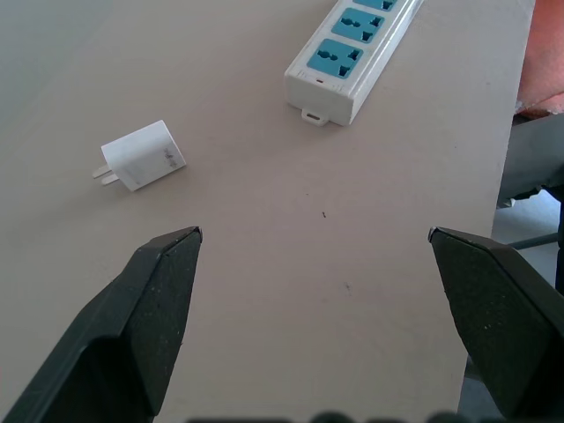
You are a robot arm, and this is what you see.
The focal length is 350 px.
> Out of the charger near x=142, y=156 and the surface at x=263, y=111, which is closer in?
the charger near x=142, y=156
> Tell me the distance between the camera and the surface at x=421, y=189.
~0.244 meters
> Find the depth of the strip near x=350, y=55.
~0.256 meters
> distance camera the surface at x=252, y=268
~0.226 meters
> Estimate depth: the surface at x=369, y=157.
~0.257 meters
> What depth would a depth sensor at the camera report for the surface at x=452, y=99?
~0.275 meters
